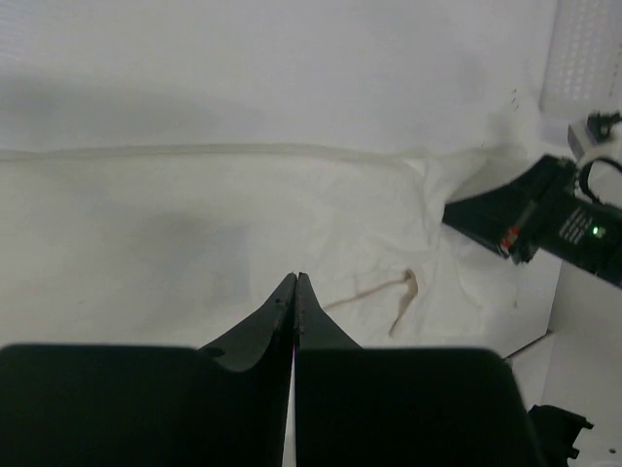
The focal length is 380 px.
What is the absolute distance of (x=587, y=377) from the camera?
0.731m

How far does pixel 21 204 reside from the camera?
19.6cm

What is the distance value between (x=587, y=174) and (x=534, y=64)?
0.215 meters

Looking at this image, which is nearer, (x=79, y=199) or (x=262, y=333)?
(x=262, y=333)

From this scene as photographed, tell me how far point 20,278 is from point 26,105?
0.090 metres

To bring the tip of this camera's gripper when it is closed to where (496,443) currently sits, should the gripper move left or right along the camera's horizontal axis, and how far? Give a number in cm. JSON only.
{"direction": "right", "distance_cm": 2.0}

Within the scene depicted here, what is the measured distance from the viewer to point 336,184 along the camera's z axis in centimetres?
32.4

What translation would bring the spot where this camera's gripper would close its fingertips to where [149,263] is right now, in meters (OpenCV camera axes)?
(-0.097, 0.000, 0.093)

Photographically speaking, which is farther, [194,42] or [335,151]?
[335,151]

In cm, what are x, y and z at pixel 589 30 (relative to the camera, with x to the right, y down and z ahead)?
(38.2, -28.3, 52.0)

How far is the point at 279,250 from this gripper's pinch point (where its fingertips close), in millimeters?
154

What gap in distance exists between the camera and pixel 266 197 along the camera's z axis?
0.936 ft

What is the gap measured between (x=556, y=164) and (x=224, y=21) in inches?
12.09

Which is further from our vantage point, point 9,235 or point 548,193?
point 548,193

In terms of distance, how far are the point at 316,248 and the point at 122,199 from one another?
0.157 m

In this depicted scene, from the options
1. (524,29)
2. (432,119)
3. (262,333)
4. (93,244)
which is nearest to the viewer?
(262,333)

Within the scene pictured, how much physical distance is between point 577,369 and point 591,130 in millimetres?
586

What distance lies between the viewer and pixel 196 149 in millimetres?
245

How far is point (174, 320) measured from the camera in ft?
0.857

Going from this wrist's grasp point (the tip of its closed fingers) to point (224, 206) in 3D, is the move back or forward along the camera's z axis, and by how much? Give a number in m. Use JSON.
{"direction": "forward", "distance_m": 0.117}

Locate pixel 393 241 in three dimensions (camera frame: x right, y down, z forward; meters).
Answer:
(0.083, 0.005, 0.389)

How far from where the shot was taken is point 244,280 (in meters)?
0.289

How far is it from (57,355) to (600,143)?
44.5 cm

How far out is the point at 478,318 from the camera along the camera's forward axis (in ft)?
1.794

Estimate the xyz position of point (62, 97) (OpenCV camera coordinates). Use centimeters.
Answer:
(-13.0, -7.3, 19.7)

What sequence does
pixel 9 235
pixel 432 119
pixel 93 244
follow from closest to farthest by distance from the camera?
pixel 9 235 → pixel 93 244 → pixel 432 119

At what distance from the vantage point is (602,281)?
2.285ft
